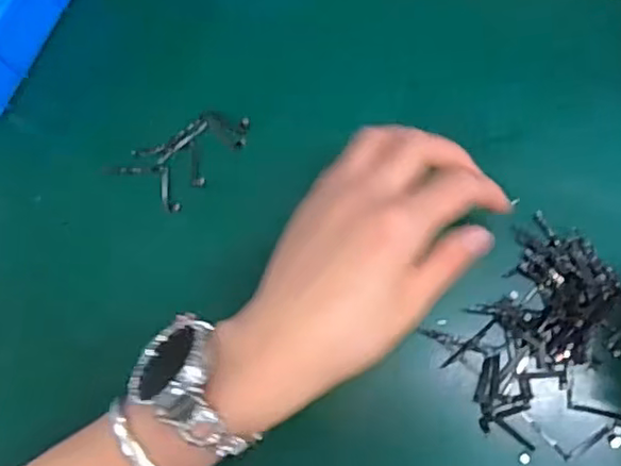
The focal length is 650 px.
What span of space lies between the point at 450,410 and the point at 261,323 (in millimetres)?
128

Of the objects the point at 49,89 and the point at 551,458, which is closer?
the point at 551,458

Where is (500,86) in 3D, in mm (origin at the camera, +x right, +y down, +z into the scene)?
(132, -101, 434)

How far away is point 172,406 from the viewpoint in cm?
30.4

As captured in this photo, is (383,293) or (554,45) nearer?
(383,293)

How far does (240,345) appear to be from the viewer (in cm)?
31.2

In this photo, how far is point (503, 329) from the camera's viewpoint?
37.4 cm

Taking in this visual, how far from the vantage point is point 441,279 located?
12.61 inches

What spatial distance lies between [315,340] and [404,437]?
10.3 centimetres

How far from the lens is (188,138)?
0.437 m

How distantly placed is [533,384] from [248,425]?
0.540ft

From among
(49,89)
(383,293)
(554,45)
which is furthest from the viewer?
(49,89)

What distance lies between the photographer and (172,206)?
1.412 feet

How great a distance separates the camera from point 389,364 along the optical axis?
37.6 centimetres

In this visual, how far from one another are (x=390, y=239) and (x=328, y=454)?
134 mm

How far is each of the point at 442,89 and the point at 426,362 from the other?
0.185 meters

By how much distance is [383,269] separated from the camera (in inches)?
11.86

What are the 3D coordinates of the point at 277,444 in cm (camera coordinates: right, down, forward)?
(-1.6, 11.2, 37.0)

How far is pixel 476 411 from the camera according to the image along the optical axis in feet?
1.208

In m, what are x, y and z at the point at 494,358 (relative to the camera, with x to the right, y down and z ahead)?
(0.106, 0.070, 0.373)

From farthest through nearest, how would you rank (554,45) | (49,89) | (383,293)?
1. (49,89)
2. (554,45)
3. (383,293)

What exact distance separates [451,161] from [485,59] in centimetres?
14.0
